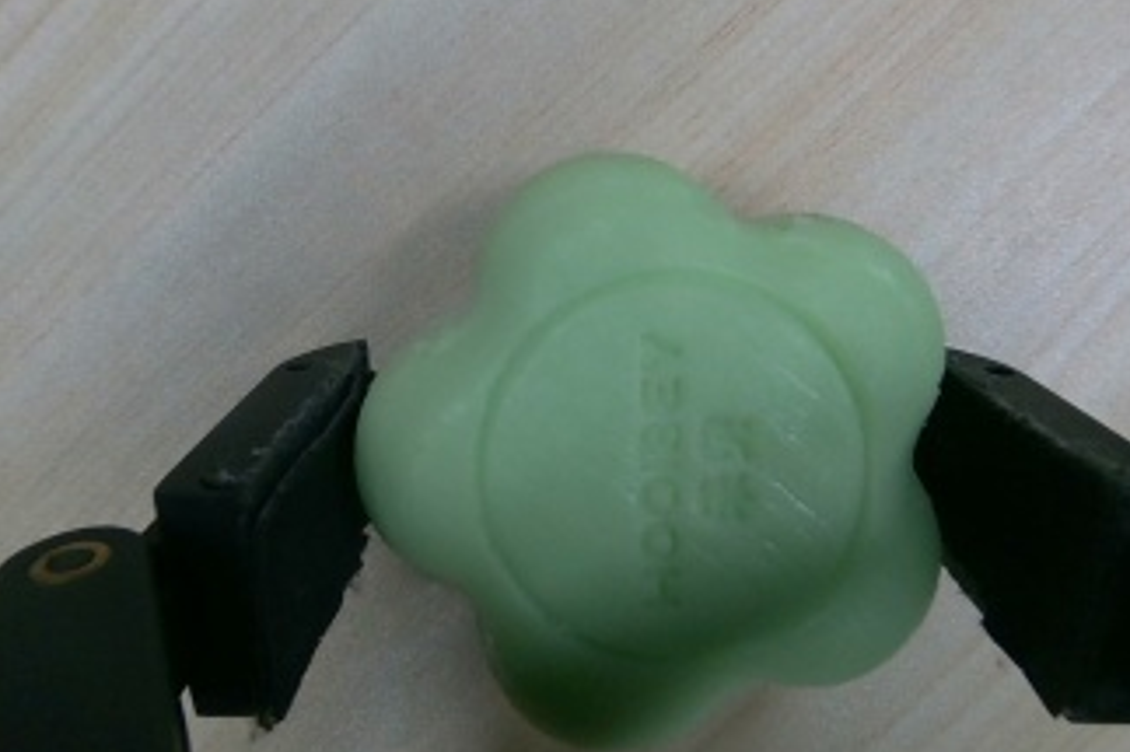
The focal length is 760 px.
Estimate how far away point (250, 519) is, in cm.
6.4
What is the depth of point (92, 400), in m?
0.110
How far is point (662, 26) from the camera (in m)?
0.108
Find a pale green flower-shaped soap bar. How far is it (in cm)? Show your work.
Location: (638, 435)
Edges: (358, 443), (907, 460)
Span in the image = sqrt((907 - 358)**2 + (460 - 443)**2) = 549 px
Actual span ~ 5.3 cm
Depth = focal length * actual span / span in the image = 760 * 5.3 / 549 = 7.3 cm
